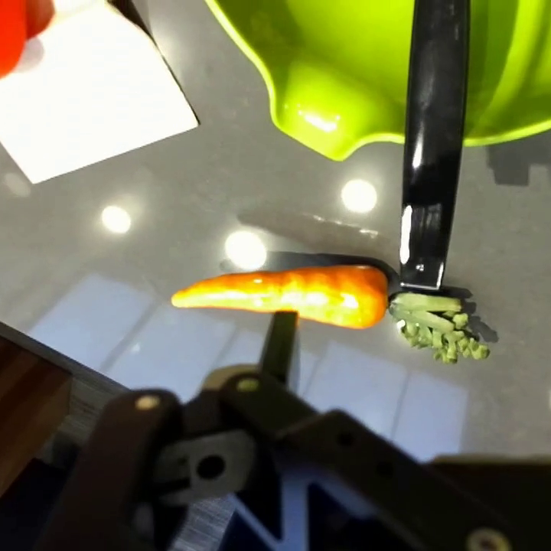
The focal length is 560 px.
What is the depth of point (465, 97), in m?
0.192
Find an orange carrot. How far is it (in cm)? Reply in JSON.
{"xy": [334, 298], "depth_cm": 34.8}
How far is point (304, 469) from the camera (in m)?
0.090
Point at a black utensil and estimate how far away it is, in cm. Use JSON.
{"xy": [431, 177], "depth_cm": 19.9}
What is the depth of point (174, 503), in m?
0.109
